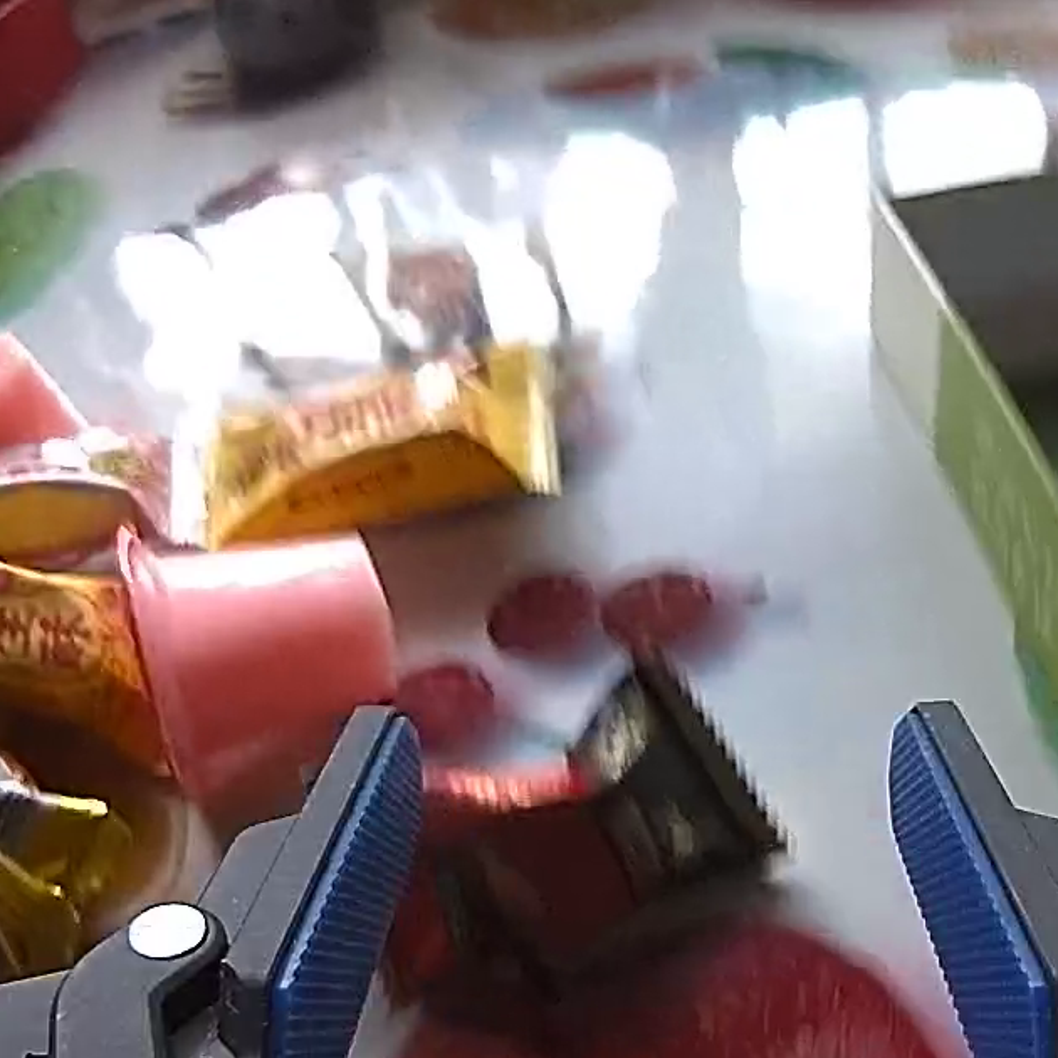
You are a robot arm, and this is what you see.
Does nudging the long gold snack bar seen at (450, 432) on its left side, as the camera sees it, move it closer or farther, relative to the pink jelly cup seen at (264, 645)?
farther
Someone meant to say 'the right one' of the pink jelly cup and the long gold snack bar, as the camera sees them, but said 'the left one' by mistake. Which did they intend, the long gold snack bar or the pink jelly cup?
the long gold snack bar
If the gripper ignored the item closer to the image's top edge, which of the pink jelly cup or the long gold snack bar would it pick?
the pink jelly cup
